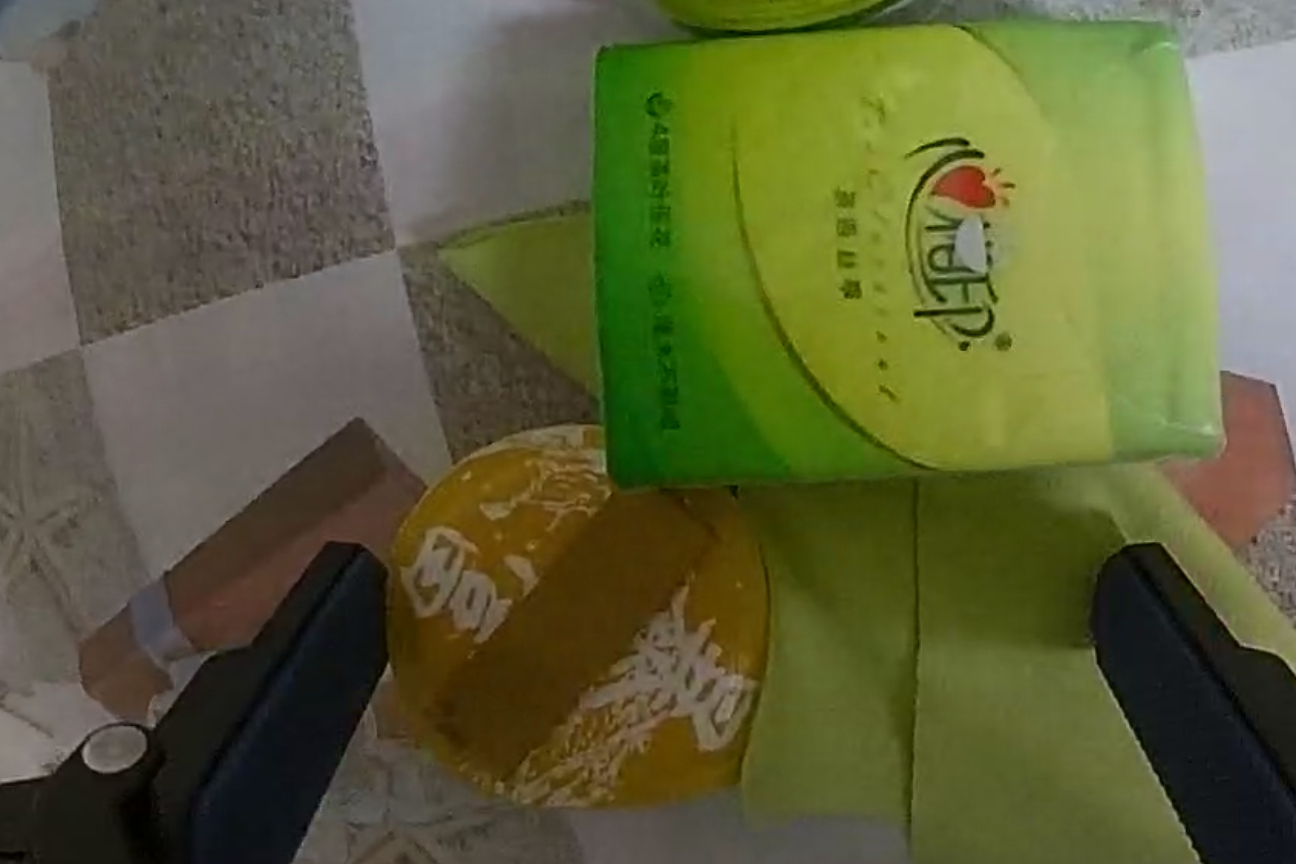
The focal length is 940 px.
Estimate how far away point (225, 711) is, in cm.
7.3
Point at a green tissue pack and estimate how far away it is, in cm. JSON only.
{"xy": [896, 248], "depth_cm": 8.3}
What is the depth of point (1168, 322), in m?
0.08
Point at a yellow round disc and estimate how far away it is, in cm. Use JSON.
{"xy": [659, 726], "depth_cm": 9.9}
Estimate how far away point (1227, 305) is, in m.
0.10
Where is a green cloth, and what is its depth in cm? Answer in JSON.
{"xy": [932, 691], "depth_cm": 10.6}
